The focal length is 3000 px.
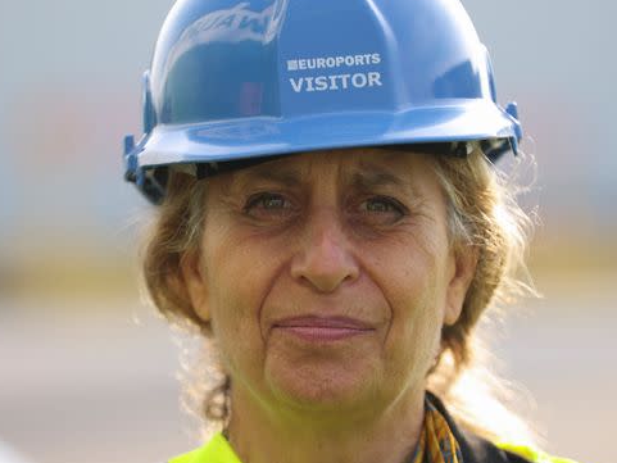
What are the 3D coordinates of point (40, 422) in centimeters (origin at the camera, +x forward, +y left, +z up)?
(2141, 191, -136)

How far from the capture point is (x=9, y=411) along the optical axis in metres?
22.4

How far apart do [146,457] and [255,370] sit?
1365 centimetres

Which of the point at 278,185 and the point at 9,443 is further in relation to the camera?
the point at 9,443

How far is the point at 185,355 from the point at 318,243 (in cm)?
185

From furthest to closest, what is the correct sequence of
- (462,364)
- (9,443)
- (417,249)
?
1. (9,443)
2. (462,364)
3. (417,249)

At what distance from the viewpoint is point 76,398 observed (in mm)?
23302

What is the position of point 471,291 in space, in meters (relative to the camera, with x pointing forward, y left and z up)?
(5.59, -0.30, -0.11)

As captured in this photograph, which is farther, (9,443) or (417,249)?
(9,443)

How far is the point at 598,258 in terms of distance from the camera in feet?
130

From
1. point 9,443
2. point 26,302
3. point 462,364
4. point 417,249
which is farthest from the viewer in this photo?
point 26,302

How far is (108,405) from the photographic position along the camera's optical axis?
22581 mm

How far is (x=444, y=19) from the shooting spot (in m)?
5.17

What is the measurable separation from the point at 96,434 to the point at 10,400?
304 centimetres

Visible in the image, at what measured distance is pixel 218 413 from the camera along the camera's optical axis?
19.5ft

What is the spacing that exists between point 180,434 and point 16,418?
8.59 feet

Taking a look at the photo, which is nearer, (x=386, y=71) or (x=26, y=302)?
(x=386, y=71)

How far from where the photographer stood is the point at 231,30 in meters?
5.01

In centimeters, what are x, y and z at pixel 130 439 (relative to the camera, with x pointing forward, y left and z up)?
(1981, 118, -137)

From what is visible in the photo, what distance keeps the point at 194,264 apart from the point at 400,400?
0.46m

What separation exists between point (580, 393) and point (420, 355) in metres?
18.5

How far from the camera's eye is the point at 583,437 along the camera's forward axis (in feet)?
65.0

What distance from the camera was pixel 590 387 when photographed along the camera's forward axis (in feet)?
77.9
